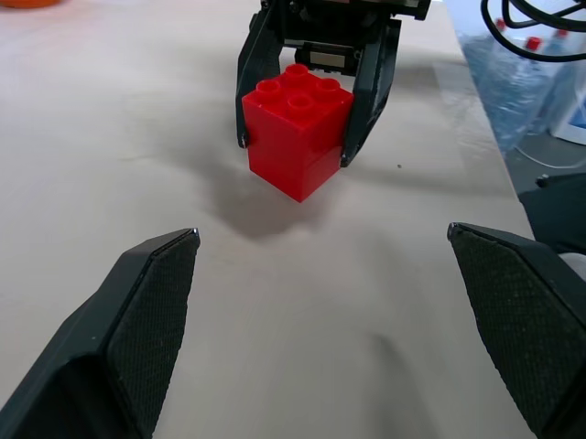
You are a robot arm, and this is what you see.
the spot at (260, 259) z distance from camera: 0.149 meters
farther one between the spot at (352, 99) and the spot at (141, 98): The spot at (141, 98)
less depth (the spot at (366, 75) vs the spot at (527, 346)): The spot at (527, 346)
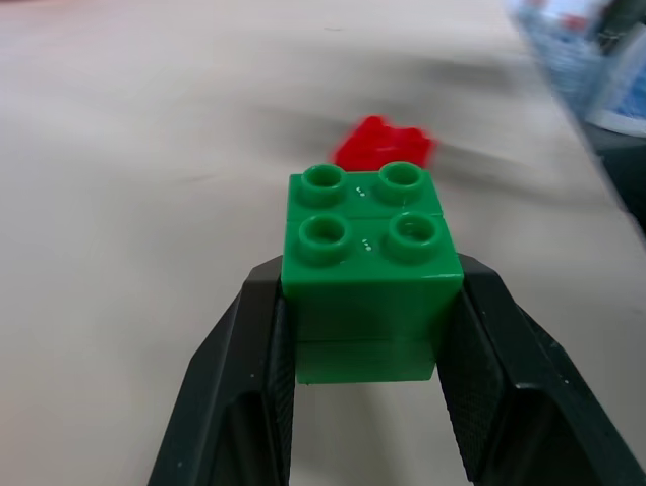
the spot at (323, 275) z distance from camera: 0.070 meters
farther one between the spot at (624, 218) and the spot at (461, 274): The spot at (624, 218)
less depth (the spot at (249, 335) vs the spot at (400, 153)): The spot at (249, 335)
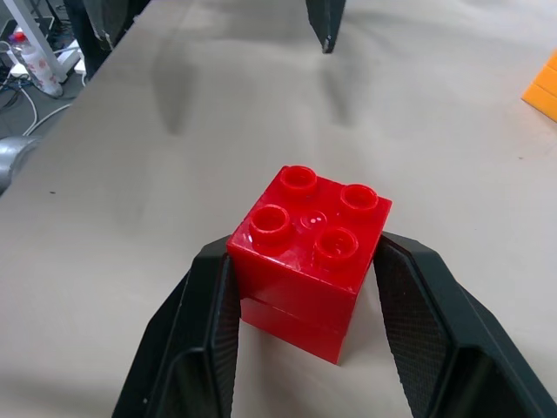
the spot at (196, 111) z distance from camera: 0.149 meters
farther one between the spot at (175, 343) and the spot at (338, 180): The spot at (338, 180)
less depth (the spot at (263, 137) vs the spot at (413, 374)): The spot at (413, 374)
